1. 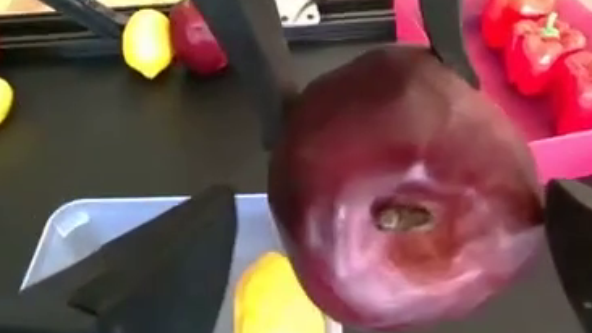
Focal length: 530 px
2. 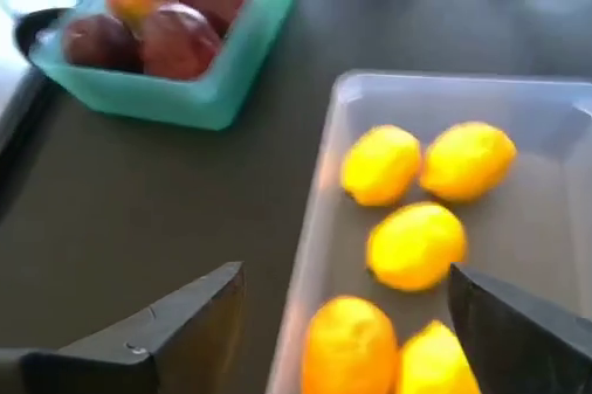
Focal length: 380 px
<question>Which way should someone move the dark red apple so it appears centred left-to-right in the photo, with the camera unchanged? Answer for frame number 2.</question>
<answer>right</answer>
